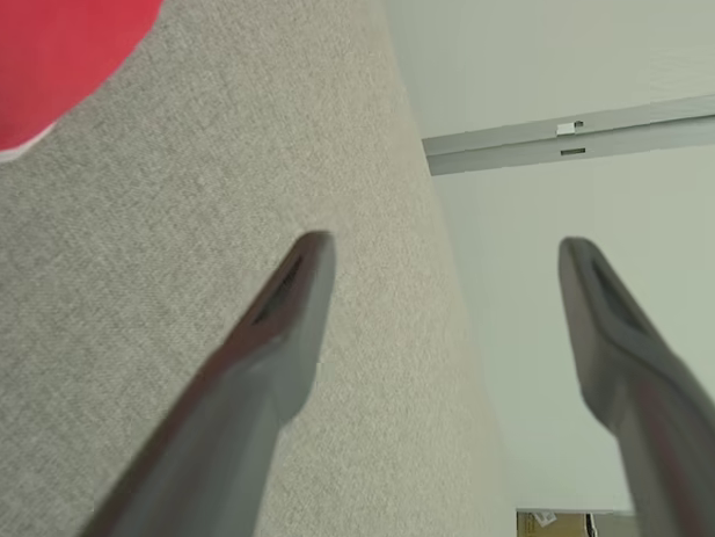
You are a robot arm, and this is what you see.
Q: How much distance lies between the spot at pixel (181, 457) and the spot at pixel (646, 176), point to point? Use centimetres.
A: about 79.2 cm
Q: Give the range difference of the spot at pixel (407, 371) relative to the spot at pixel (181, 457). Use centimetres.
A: about 25.5 cm
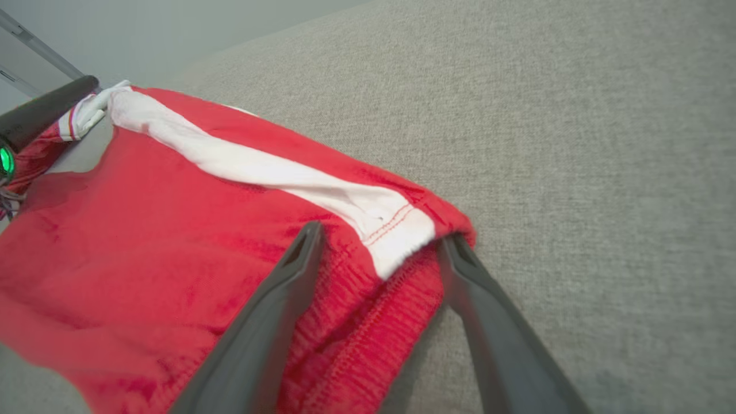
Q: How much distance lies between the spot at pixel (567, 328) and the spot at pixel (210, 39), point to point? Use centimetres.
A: about 74.4 cm
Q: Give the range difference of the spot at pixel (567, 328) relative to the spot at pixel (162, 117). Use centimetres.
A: about -12.3 cm
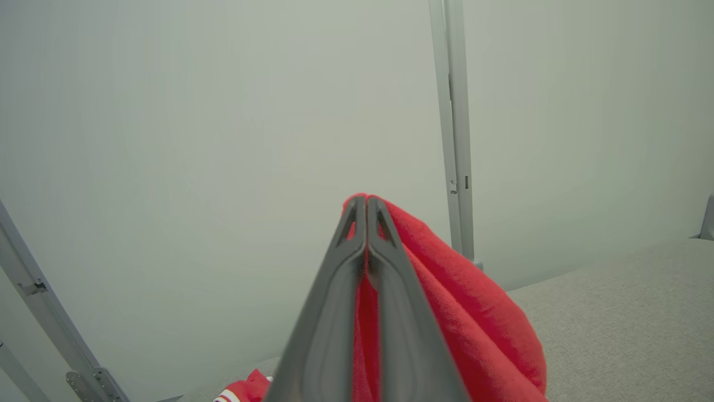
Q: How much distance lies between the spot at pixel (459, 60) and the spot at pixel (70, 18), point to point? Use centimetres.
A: about 71.2 cm
